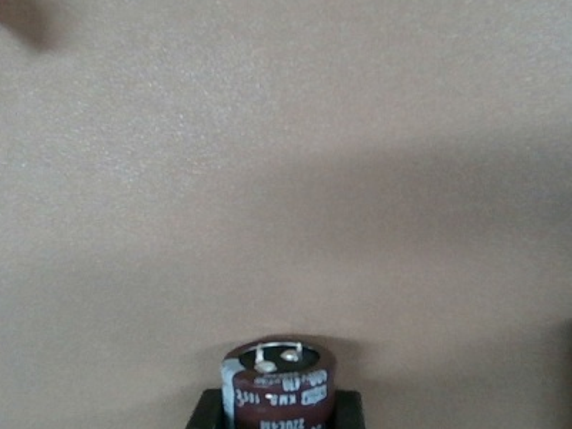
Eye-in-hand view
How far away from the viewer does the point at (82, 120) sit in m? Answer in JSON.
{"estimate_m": 0.164}
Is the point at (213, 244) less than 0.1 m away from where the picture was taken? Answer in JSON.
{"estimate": false}
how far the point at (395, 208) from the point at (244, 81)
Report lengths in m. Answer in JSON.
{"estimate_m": 0.056}
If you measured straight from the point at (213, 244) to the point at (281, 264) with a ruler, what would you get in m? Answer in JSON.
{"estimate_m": 0.021}
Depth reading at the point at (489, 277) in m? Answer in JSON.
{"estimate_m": 0.156}
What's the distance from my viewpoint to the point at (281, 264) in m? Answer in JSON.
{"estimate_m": 0.162}
